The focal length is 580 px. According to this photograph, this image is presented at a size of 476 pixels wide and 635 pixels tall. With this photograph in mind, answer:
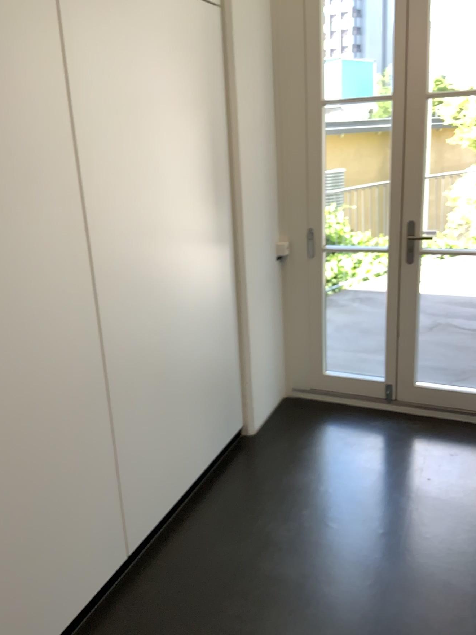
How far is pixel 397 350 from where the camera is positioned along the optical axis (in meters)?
3.30

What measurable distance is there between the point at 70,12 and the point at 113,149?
43cm

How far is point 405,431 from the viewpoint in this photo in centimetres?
318

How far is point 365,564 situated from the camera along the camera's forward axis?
2.20 meters

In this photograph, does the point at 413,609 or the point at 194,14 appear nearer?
the point at 413,609

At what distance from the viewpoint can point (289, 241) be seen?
11.0ft

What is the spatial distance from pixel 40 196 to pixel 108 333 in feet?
1.80

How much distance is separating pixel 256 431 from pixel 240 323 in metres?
0.66

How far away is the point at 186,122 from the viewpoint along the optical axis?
2.42 m

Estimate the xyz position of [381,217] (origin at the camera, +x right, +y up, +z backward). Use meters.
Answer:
(0.77, 0.54, -3.12)

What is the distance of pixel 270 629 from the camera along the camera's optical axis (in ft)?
6.35

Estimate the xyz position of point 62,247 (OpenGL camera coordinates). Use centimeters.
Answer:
(-54, 21, -177)

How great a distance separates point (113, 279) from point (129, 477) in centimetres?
77

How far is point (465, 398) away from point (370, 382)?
21.2 inches

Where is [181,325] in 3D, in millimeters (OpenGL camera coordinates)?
(-246, -36, -2513)

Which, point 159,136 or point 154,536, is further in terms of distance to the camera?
point 154,536

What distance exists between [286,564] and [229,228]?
155cm

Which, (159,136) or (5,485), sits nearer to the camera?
(5,485)

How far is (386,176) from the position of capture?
3.03 meters

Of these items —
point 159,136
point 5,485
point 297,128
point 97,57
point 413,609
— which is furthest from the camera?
point 297,128

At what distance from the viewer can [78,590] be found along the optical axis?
198 centimetres

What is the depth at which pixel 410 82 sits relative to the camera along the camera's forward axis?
9.42ft

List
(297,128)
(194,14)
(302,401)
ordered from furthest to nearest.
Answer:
(302,401), (297,128), (194,14)
